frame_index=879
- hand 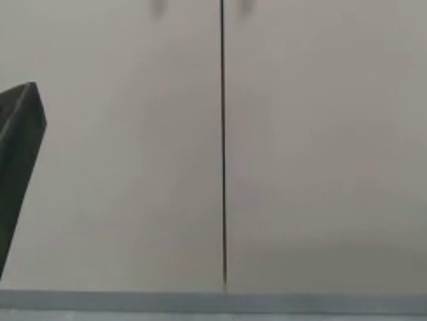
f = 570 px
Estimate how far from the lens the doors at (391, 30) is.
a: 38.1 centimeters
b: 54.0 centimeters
b
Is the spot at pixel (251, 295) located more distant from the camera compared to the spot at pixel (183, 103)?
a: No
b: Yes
b
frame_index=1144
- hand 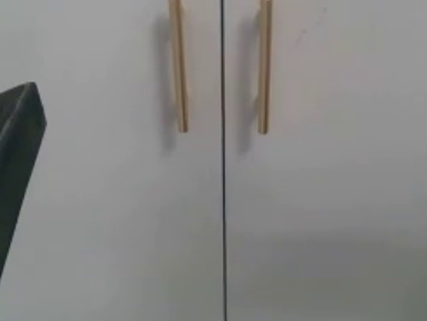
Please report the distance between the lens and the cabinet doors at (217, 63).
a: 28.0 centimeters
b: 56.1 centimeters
b
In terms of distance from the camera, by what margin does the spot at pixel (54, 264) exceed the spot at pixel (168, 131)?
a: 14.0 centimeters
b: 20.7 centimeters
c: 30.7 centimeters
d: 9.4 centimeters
a
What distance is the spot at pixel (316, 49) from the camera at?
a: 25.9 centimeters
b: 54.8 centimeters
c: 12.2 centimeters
b
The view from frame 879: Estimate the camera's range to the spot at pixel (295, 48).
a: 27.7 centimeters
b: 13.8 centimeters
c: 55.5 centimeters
c
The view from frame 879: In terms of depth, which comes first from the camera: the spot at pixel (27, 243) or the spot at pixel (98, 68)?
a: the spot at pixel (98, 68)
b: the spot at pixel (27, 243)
a
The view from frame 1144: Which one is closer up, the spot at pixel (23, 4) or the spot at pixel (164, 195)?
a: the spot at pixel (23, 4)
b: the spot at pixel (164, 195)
a
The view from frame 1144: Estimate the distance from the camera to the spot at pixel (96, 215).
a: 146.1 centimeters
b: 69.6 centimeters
b
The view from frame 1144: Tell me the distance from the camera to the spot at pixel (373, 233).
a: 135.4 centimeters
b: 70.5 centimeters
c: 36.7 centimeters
b
